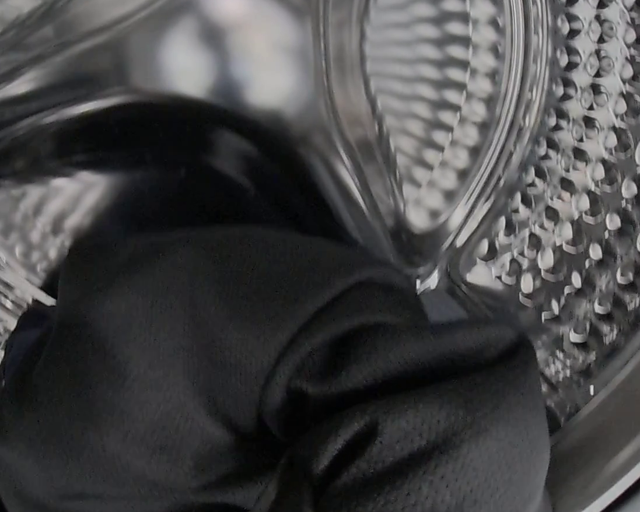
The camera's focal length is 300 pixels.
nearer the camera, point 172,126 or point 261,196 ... point 172,126
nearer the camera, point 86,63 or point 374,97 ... point 86,63
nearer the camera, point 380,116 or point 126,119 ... point 126,119
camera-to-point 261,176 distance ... 0.187 m
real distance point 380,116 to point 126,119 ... 0.152 m
